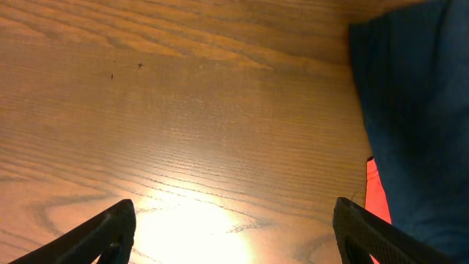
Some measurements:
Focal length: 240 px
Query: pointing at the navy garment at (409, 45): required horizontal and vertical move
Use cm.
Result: right: 20.2 centimetres, then up: 4.9 centimetres
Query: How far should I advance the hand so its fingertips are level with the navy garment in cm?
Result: approximately 21.8 centimetres
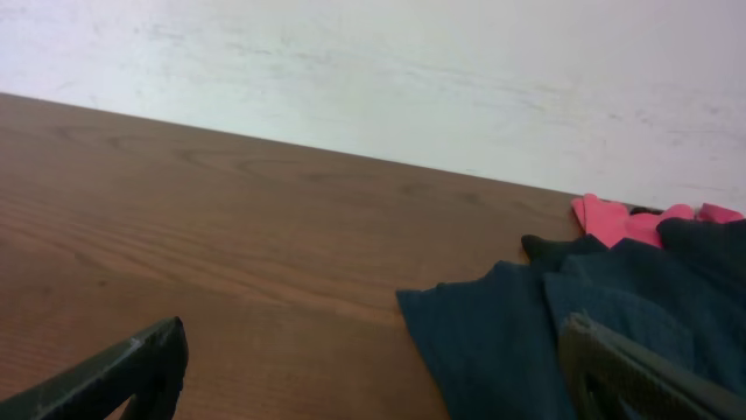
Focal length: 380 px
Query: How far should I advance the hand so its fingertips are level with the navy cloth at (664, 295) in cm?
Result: approximately 21.6 centimetres
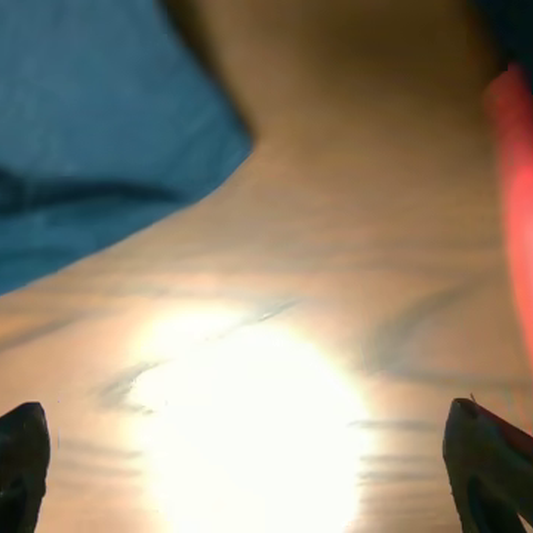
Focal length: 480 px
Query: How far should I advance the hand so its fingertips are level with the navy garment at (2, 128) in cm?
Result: approximately 17.7 centimetres
